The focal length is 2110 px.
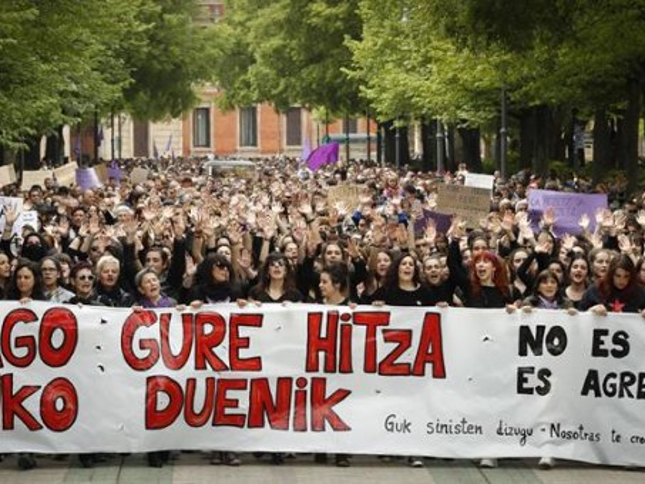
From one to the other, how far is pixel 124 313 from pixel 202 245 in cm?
511

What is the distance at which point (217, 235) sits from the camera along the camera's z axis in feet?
62.0

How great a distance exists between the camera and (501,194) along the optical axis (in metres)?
34.3

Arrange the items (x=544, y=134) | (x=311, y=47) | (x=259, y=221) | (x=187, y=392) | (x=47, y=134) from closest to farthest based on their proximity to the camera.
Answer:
(x=187, y=392), (x=259, y=221), (x=544, y=134), (x=47, y=134), (x=311, y=47)

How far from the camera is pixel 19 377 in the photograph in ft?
43.8

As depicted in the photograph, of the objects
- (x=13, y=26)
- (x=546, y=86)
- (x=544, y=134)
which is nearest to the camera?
(x=13, y=26)

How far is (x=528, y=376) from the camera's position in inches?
527

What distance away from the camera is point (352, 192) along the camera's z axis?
93.1 ft

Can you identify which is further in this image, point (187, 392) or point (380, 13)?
point (380, 13)

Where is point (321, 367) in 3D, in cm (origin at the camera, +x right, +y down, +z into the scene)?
(-1, 80, 1346)

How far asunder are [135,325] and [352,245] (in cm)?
431

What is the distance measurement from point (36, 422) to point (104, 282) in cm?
119

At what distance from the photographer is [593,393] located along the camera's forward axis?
1335 cm

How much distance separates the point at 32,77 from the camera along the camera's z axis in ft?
127

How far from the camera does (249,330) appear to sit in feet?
44.0

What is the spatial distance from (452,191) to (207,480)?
960 cm

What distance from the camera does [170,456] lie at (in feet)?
45.4

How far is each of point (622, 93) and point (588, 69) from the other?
222 inches

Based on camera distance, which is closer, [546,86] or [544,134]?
[546,86]

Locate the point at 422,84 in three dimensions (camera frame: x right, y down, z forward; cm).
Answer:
(252, -398, 5343)

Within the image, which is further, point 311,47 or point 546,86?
point 311,47

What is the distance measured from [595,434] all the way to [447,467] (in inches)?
37.9

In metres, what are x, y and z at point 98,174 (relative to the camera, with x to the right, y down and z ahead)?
(-5.22, -1.58, 49.16)
